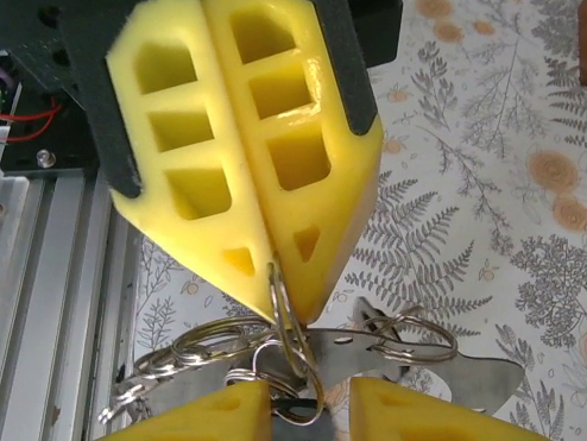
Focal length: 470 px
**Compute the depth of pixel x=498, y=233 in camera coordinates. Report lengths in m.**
0.336 m

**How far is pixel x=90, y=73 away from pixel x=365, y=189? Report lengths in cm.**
5.5 cm

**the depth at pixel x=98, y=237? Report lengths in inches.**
13.0 in

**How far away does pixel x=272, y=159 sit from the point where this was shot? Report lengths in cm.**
8.6 cm

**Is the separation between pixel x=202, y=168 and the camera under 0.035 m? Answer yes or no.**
no

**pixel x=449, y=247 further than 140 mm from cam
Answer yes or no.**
yes

